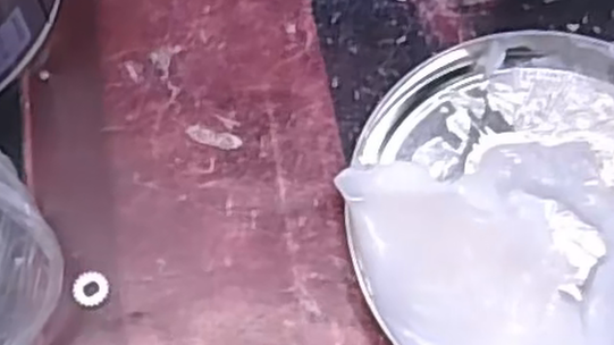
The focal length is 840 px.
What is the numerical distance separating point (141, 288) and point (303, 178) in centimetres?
6.2

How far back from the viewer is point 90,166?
0.267 metres

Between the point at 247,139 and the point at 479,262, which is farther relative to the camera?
the point at 247,139

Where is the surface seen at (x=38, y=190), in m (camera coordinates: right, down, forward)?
(-0.085, 0.006, 0.262)

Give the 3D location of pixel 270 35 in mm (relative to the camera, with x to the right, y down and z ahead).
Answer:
(-13, -48, 291)

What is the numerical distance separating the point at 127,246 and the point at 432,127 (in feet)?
0.352

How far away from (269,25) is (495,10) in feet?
0.265

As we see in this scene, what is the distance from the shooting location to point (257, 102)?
28.1cm

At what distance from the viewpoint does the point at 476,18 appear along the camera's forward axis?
299 mm

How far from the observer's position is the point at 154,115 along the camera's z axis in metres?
0.276

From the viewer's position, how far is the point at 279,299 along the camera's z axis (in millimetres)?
256

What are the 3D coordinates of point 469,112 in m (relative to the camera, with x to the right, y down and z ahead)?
(0.054, -0.020, 0.284)

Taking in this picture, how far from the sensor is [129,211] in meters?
0.263

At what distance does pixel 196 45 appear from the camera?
0.943 ft

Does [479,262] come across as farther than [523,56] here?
No

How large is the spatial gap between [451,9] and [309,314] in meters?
0.122

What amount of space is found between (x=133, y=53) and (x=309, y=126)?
6.6 centimetres

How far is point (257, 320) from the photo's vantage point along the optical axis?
253 mm

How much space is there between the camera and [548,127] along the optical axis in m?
0.284

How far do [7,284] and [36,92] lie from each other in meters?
0.072
